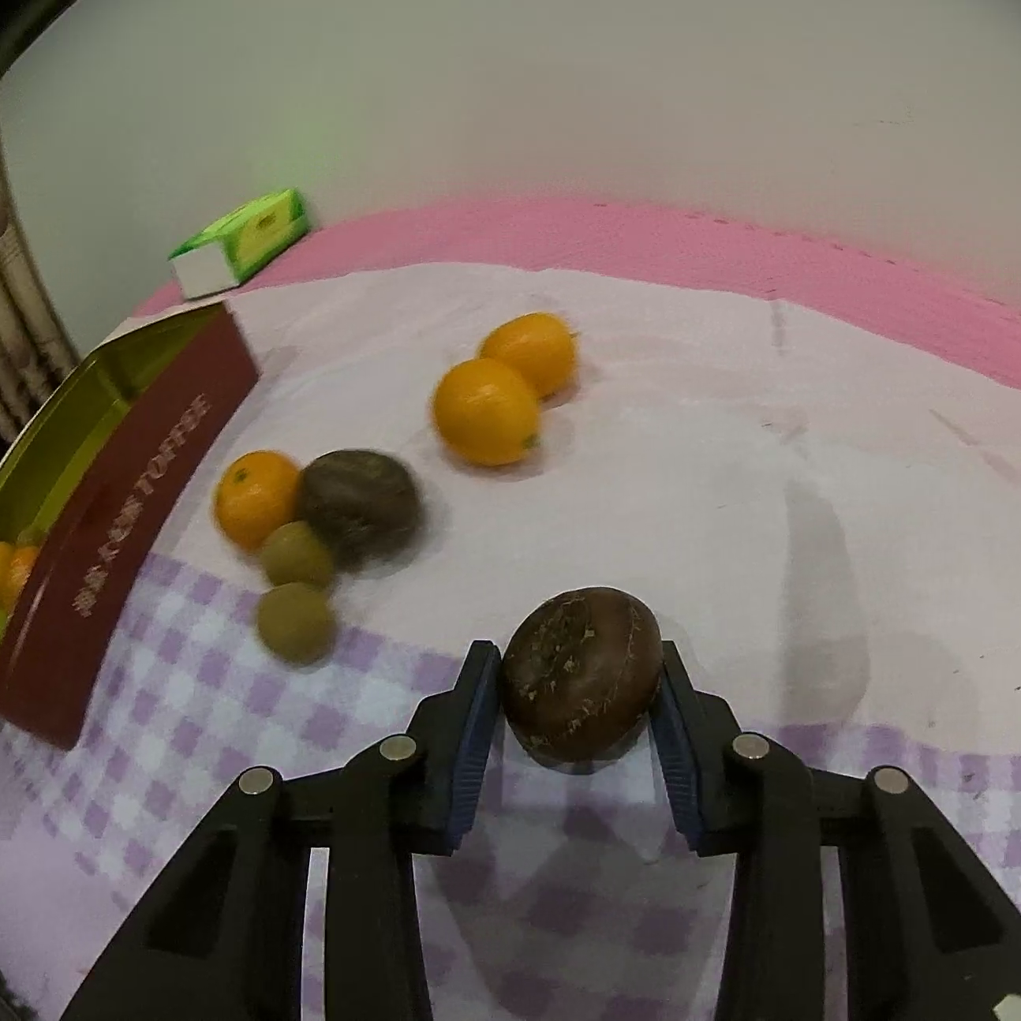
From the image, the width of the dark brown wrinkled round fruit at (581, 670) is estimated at 3.5 centimetres.
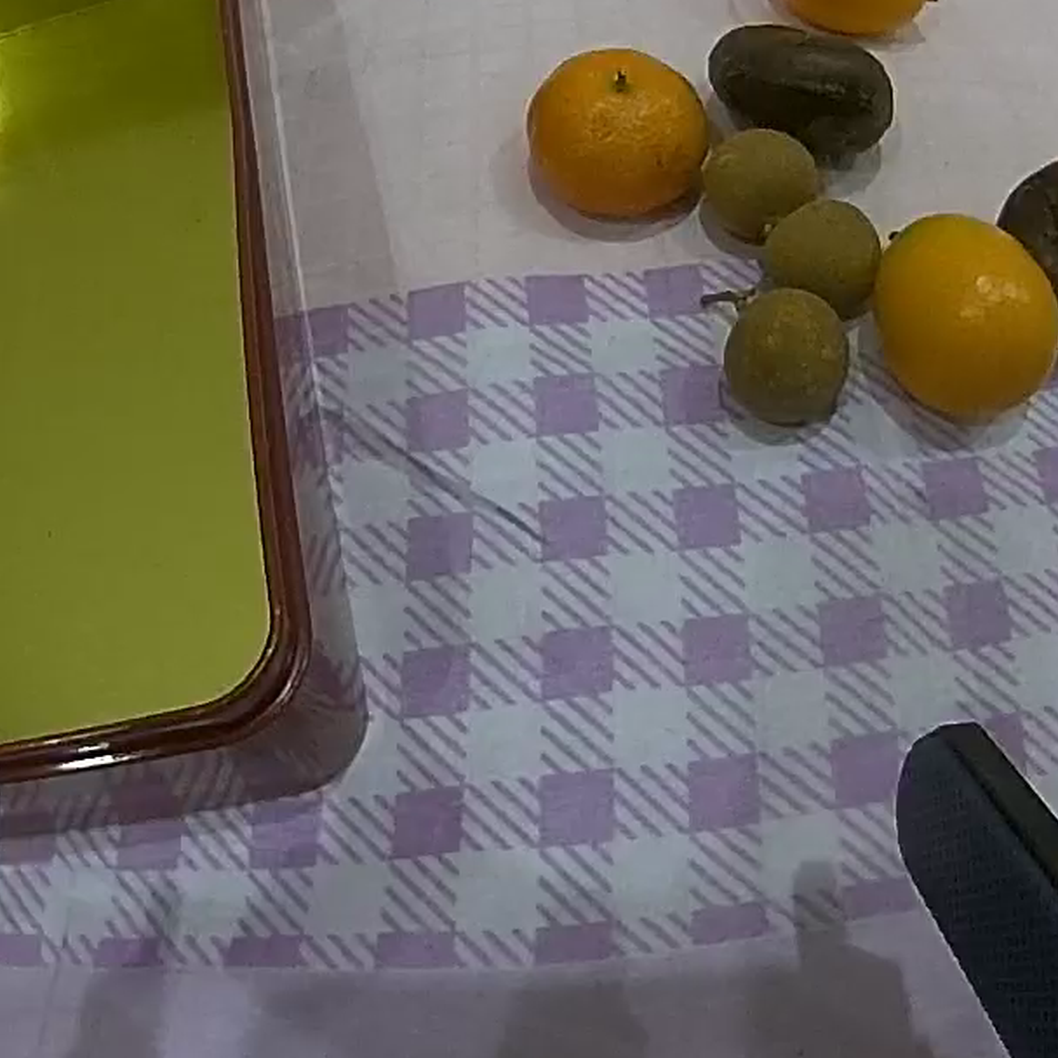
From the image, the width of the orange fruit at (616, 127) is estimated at 3.8 centimetres.
